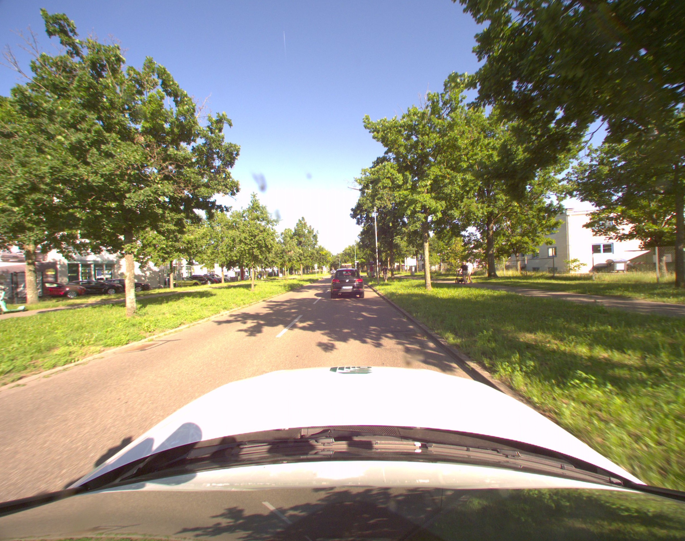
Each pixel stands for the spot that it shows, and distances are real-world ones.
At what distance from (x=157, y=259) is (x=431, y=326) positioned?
27.3 metres

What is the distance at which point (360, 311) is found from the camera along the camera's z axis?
31.0ft

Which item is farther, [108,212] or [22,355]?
[108,212]

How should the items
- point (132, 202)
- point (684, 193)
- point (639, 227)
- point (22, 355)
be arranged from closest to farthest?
point (22, 355), point (132, 202), point (684, 193), point (639, 227)

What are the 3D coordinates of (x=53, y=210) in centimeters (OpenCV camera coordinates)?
(-1016, -200, 886)

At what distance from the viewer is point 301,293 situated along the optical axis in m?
18.3

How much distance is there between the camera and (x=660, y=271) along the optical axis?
19174 millimetres

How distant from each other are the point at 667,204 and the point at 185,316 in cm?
2416

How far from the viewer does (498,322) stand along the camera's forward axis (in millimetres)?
6277

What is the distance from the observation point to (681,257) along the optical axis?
718 inches

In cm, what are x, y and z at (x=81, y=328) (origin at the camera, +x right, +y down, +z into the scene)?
(-789, 173, 760)

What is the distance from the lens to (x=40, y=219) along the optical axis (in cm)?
915

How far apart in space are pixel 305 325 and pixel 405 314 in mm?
3293

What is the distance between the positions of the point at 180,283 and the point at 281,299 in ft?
94.9

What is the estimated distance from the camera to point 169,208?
10.8m

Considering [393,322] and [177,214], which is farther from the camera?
[177,214]

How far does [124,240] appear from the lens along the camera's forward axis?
376 inches

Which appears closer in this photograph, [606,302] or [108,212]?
[606,302]

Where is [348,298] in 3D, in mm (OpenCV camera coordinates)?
(44, 1578, 13693)

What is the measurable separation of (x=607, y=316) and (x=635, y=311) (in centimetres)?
69

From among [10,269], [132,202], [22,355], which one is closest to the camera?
[22,355]

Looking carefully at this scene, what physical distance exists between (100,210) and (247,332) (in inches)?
304

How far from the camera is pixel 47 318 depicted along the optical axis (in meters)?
9.78
